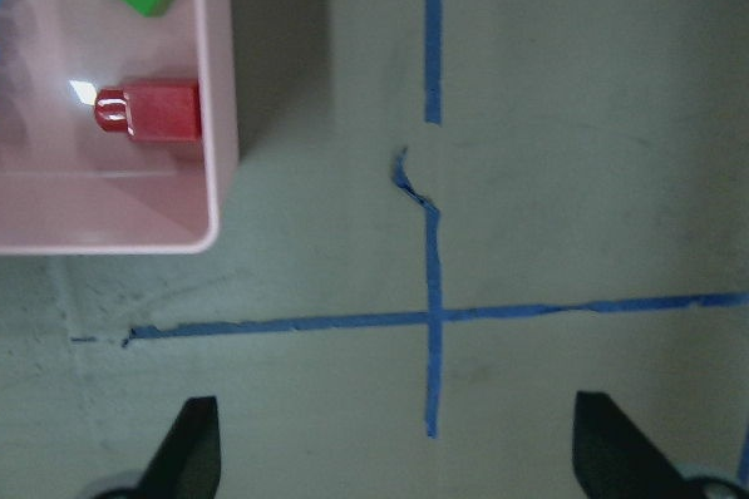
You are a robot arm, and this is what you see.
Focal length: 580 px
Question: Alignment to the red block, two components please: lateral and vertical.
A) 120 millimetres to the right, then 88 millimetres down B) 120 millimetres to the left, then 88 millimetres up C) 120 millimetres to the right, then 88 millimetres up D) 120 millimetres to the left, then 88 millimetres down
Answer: B) 120 millimetres to the left, then 88 millimetres up

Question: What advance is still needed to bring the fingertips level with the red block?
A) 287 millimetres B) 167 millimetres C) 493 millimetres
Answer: B) 167 millimetres

